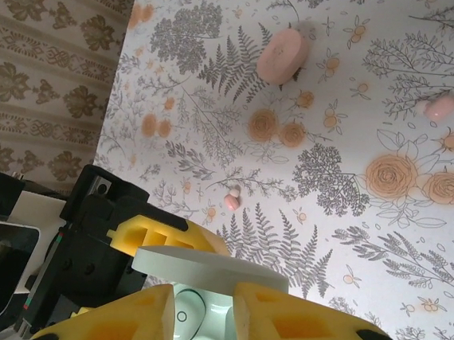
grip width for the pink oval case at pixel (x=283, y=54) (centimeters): 4.3
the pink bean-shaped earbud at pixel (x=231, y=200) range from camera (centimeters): 38.0
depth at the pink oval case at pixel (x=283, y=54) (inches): 13.0
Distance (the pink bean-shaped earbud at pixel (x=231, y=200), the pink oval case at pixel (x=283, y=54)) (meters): 0.174
